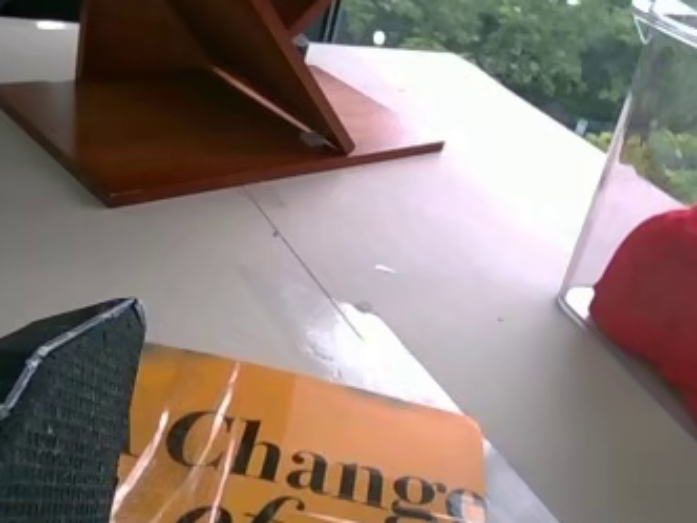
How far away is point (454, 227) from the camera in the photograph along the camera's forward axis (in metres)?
0.518

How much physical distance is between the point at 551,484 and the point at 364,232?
200 millimetres

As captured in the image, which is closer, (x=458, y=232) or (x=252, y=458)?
(x=252, y=458)

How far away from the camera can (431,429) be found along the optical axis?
31.4 cm

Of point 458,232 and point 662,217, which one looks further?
point 458,232

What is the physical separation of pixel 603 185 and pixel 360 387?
0.182m

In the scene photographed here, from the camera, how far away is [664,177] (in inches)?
15.69

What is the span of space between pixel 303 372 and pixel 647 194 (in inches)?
7.72

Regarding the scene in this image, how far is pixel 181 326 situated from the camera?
1.174 feet

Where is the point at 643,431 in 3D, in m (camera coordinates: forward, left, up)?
(0.378, -0.135, -0.077)

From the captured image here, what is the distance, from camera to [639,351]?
0.418 m

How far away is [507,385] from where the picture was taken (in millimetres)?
381

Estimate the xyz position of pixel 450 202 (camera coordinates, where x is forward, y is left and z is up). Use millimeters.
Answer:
(550, -68, 40)

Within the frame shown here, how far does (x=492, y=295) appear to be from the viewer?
454 mm

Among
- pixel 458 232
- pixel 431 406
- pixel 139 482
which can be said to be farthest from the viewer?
pixel 458 232

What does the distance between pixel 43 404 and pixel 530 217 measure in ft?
1.689

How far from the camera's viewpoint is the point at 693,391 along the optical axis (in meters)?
0.386

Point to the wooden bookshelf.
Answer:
(196, 106)
